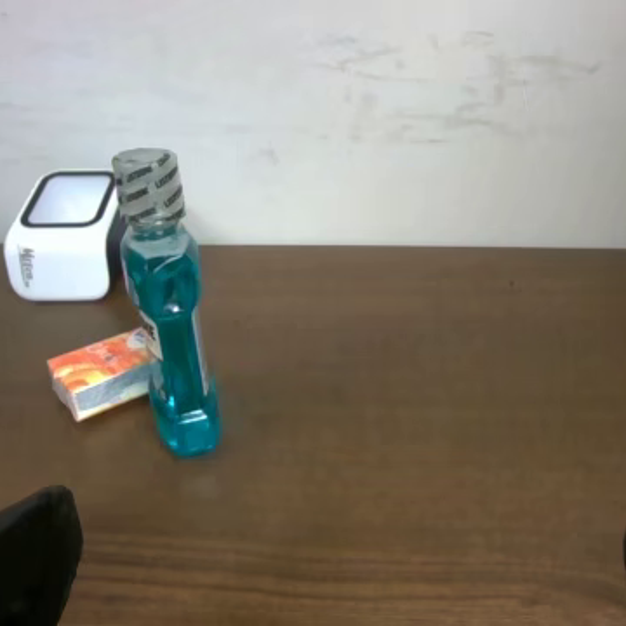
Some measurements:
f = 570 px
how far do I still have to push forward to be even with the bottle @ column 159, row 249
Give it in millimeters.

194

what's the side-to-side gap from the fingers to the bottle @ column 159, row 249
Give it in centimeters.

left 9.5

